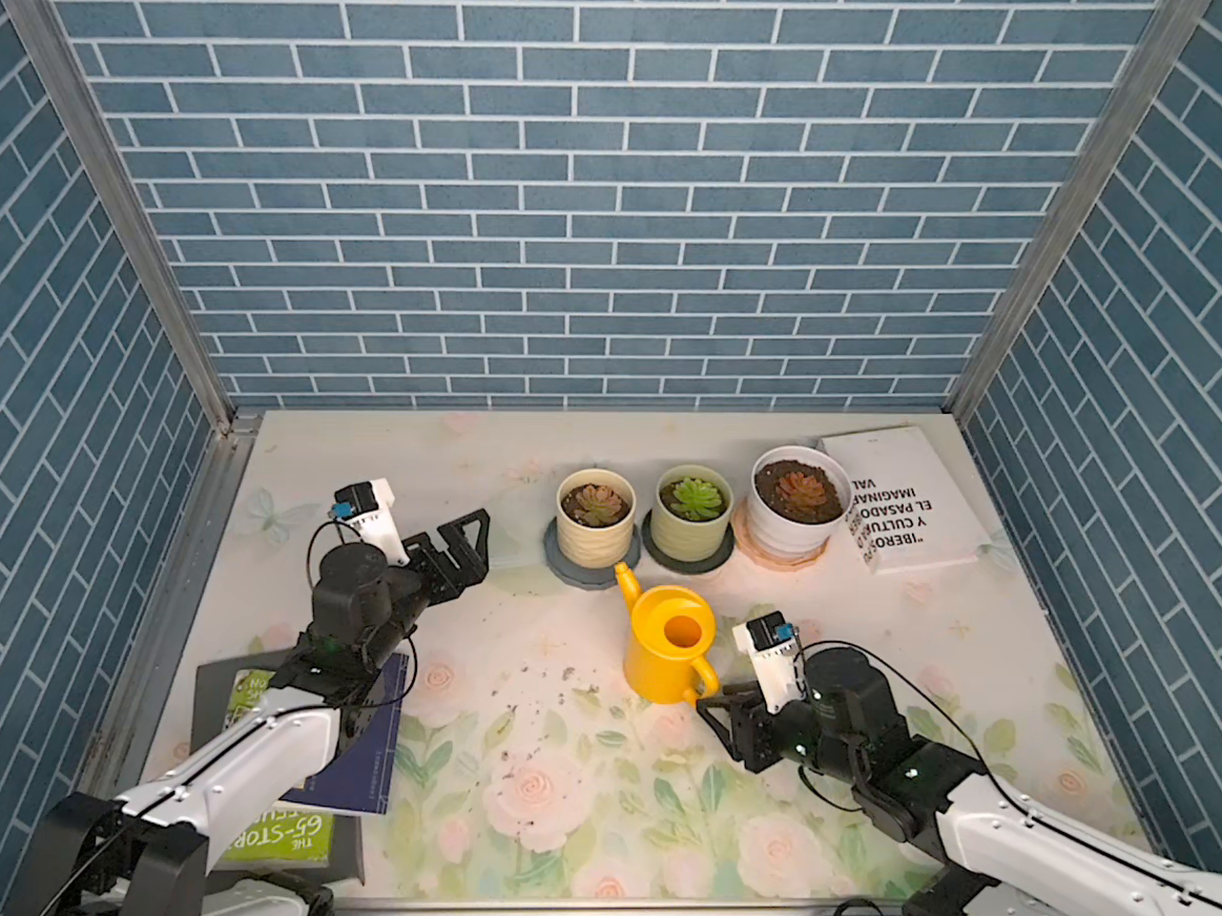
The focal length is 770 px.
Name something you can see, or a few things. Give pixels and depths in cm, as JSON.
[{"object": "dark blue book", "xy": [361, 770], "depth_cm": 81.0}, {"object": "white pot with red succulent", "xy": [800, 499], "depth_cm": 99.7}, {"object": "dark grey saucer", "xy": [588, 577], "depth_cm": 102.1}, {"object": "pink saucer", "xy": [759, 556], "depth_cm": 105.2}, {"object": "green pot with succulent", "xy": [692, 503], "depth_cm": 101.3}, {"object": "white book black text", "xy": [909, 511], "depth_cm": 106.3}]
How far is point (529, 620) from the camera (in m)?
1.01
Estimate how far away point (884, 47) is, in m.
0.85
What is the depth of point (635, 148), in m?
0.94
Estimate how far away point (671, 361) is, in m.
1.20
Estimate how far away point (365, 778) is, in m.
0.81
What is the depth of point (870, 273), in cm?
108.1
